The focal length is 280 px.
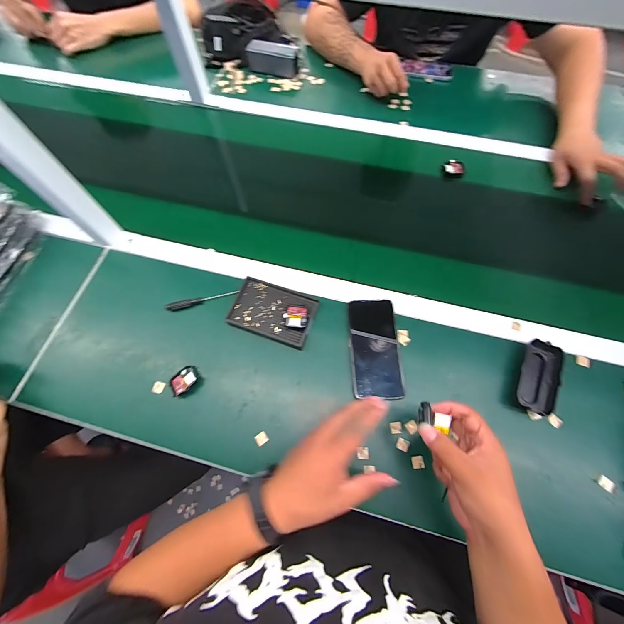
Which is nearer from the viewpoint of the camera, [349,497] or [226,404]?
[349,497]

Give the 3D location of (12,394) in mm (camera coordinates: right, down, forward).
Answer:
(-475, 131, 451)

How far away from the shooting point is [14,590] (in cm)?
51.5

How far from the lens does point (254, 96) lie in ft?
2.472

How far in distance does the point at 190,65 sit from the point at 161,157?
2.163 ft

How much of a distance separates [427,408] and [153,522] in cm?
105.8

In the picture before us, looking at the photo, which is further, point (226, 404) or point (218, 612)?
point (226, 404)

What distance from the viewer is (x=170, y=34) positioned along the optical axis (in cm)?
60.1

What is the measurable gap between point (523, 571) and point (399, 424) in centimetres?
18.7

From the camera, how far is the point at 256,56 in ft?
2.436

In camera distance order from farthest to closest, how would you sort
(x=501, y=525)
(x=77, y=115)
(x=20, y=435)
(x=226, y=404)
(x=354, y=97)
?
(x=77, y=115) > (x=354, y=97) > (x=20, y=435) > (x=226, y=404) > (x=501, y=525)

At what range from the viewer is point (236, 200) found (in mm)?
990

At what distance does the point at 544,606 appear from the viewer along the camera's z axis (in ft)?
0.883

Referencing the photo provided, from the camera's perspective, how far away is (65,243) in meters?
0.573

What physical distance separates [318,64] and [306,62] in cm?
3.5

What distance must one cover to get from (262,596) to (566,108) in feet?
3.235

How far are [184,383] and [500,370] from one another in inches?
19.52

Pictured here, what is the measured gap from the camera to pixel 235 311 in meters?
0.483

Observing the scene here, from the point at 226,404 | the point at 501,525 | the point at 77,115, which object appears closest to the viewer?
the point at 501,525

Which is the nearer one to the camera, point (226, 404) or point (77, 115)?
point (226, 404)

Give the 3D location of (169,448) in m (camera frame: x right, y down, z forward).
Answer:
(-0.210, 0.202, 0.420)

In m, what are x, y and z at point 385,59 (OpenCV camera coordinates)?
(0.170, -0.581, 0.654)

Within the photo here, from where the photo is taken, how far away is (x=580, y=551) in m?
0.391
